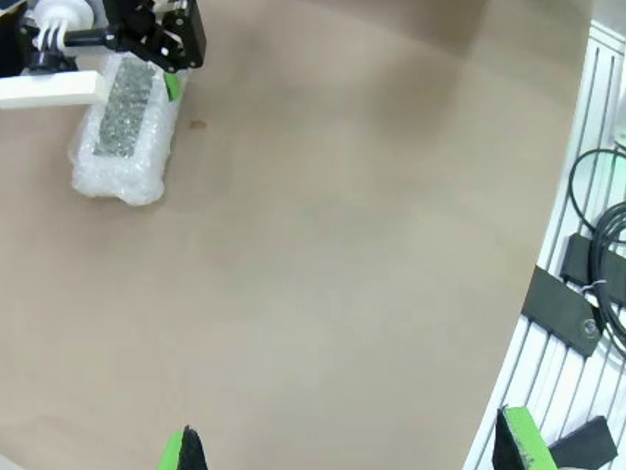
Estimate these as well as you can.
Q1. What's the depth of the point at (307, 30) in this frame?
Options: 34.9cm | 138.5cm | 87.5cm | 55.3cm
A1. 55.3cm

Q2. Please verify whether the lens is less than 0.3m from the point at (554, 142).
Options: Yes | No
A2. No

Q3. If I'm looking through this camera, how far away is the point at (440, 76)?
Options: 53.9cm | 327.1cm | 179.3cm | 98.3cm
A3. 53.9cm

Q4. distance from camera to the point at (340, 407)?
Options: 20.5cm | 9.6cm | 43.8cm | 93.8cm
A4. 43.8cm

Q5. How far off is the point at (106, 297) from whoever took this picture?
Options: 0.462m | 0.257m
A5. 0.462m

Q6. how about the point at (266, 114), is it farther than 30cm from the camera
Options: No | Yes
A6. Yes

